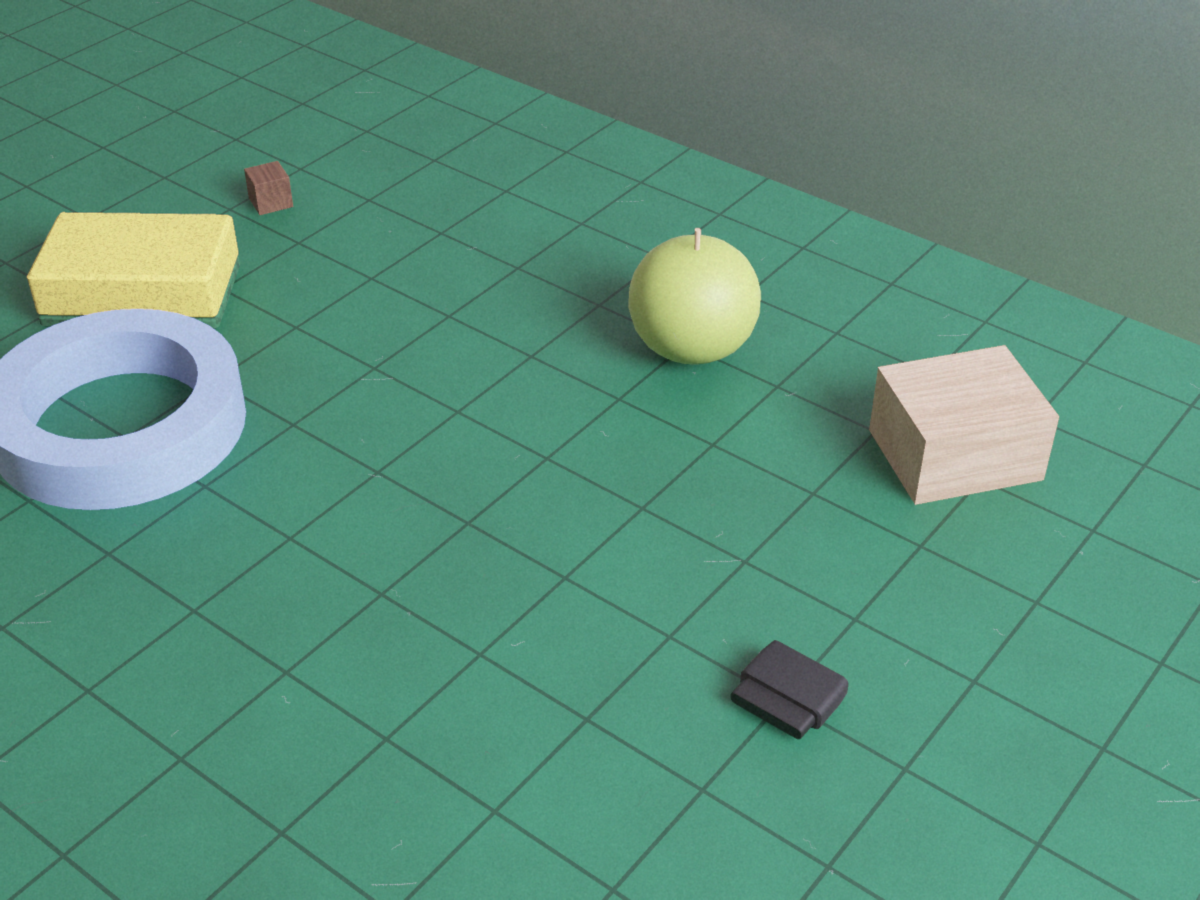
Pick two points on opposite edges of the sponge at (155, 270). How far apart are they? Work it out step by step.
Actual size ~ 9.6 cm
Endpoints: (31, 268), (237, 272)
Size in the image = sqrt((237 - 31)**2 + (272 - 268)**2) = 206 px
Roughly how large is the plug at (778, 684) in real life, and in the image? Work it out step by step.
Actual size ~ 3.6 cm
Endpoints: (747, 666), (831, 714)
Size in the image = sqrt((831 - 747)**2 + (714 - 666)**2) = 97 px
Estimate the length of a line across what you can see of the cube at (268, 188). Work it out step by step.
Actual size ~ 2.6 cm
Endpoints: (263, 164), (274, 211)
Size in the image = sqrt((274 - 263)**2 + (211 - 164)**2) = 48 px
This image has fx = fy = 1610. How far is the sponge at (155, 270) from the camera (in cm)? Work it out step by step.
Distance = focal length * actual size / size in the image = 1610 * 9.6 / 206 = 75.0 cm
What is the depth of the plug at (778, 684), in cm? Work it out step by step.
Distance = focal length * actual size / size in the image = 1610 * 3.6 / 97 = 59.8 cm
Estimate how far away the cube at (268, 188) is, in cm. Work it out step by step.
Distance = focal length * actual size / size in the image = 1610 * 2.6 / 48 = 87.2 cm
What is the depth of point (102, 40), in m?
1.002
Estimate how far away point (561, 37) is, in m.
1.156
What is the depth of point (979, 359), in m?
0.699
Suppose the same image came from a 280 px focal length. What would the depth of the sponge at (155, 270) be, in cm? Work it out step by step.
Distance = focal length * actual size / size in the image = 280 * 9.6 / 206 = 13.0 cm
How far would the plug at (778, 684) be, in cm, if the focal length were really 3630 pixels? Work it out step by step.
Distance = focal length * actual size / size in the image = 3630 * 3.6 / 97 = 134.7 cm
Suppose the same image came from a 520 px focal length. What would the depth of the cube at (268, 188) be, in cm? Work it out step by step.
Distance = focal length * actual size / size in the image = 520 * 2.6 / 48 = 28.2 cm
